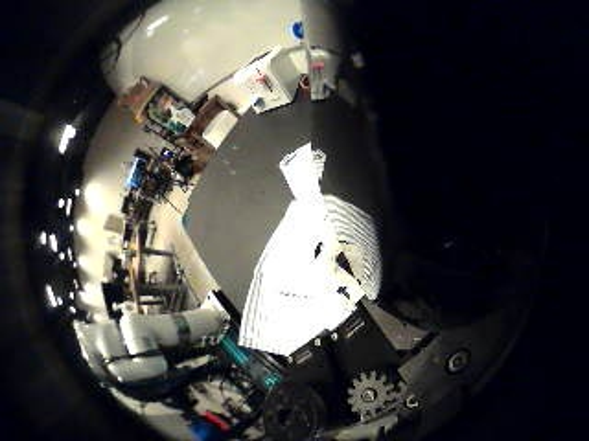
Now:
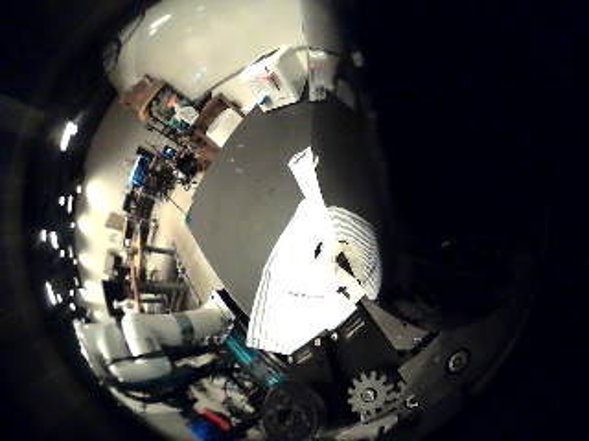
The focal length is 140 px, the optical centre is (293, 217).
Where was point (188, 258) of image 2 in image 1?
[186, 259]
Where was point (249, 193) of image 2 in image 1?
[243, 195]
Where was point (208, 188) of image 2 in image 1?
[205, 190]
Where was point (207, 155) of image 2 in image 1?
[203, 157]
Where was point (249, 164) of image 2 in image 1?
[243, 166]
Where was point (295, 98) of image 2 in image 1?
[288, 99]
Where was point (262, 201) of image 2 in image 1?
[255, 202]
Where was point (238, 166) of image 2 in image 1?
[232, 168]
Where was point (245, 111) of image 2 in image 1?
[240, 112]
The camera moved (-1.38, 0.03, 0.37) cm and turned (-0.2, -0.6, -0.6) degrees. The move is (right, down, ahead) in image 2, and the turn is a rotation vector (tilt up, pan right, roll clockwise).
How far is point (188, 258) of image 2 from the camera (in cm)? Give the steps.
Same point in image 1: (186, 259)
Lens distortion: too large to triangulate
Depth ~ 173.5 cm
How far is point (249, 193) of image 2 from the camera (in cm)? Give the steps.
Same point in image 1: (243, 195)
Lens distortion: small
Corrected for the turn = (243, 195) rotated by (0.2, 0.6, 0.6) degrees = (245, 194)
Shift in x = 245 - 249 = -4 px, too small to triangulate
Depth ~ 37.1 cm
